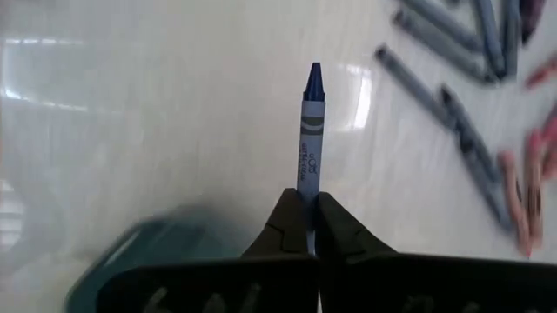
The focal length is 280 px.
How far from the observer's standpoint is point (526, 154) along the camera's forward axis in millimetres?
218

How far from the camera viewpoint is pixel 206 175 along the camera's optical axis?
215 millimetres

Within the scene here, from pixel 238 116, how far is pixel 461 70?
0.17 m

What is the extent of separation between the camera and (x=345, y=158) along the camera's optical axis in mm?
217

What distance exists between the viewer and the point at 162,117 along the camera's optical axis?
0.21 meters

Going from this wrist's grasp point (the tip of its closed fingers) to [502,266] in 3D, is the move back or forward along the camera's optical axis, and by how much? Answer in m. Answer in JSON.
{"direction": "back", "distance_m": 0.073}

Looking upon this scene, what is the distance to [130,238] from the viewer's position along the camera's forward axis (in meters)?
0.22

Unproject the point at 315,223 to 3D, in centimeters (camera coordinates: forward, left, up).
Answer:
(8.5, -1.1, -2.0)

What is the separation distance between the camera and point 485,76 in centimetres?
20.9

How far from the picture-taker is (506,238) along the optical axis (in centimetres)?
22.4

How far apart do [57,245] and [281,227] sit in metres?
0.23

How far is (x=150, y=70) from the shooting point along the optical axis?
0.677 ft

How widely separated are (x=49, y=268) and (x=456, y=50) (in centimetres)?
35.6

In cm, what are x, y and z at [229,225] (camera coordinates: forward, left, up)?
(22.0, 4.0, -5.3)

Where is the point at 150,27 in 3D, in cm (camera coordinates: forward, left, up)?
(20.4, 9.5, 9.6)

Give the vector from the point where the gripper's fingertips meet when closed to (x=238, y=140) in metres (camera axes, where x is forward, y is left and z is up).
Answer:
(0.104, 0.043, 0.032)

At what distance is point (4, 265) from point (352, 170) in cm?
28.1

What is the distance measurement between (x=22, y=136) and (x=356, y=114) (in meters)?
0.25

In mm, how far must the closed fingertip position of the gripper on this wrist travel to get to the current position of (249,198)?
116

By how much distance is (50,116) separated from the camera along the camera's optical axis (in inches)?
8.19

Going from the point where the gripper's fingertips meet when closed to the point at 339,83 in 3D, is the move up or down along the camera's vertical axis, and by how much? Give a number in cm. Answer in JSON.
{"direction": "up", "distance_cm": 7.5}

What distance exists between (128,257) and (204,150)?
0.339 ft
